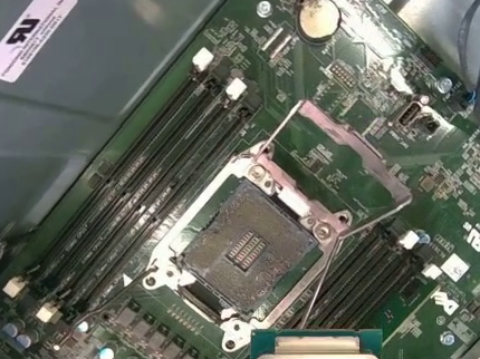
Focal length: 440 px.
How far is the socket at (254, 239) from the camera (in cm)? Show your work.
Real size ≈ 8.6 cm
Edges: (194, 310), (298, 188)
Apparent size = √((298 - 194)² + (310 - 188)²) = 160 px
Depth = focal length × real size / apparent size = 440 × 8.6 / 160 = 23.6 cm
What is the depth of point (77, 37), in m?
0.14
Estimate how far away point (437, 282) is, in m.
0.25
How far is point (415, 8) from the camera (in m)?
0.24
